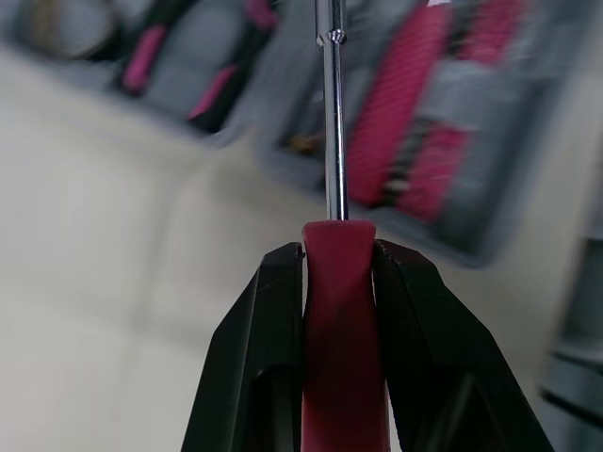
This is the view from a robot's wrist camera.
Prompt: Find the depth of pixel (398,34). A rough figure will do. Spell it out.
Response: Seven inches

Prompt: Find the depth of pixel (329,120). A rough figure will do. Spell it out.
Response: Four inches

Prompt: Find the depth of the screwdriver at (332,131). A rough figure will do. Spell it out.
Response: Four inches

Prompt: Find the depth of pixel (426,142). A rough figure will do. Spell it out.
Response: Seven inches

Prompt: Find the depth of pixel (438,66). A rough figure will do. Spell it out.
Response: Seven inches

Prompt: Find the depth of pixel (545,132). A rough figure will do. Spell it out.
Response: Seven inches

